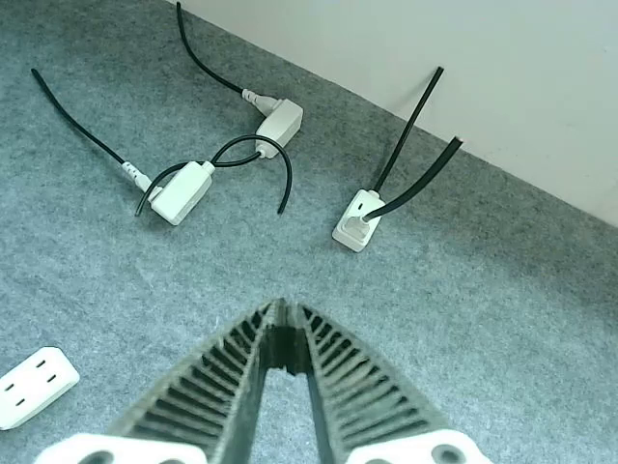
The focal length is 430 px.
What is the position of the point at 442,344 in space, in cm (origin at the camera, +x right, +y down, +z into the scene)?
(10.3, 9.5, 37.1)

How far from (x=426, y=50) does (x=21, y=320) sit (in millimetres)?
372

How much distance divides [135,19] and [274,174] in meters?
0.220

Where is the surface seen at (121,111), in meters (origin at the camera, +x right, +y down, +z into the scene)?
(-0.182, -0.110, 0.398)

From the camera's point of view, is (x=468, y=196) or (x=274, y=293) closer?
(x=274, y=293)

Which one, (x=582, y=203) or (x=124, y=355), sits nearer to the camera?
(x=124, y=355)

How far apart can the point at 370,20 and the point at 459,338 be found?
0.275 meters

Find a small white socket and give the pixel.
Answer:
(357, 219)

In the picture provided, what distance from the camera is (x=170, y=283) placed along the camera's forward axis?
345mm

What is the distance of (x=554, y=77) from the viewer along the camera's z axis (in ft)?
1.115

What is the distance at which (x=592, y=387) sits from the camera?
0.382m

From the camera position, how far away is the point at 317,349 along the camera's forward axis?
110 millimetres

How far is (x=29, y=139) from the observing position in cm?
37.0

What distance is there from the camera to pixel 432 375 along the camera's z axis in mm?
359

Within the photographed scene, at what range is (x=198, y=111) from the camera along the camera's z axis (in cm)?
41.5

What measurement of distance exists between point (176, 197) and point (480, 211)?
285 millimetres

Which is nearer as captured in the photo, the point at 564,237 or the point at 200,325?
the point at 200,325

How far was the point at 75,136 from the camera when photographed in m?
0.379
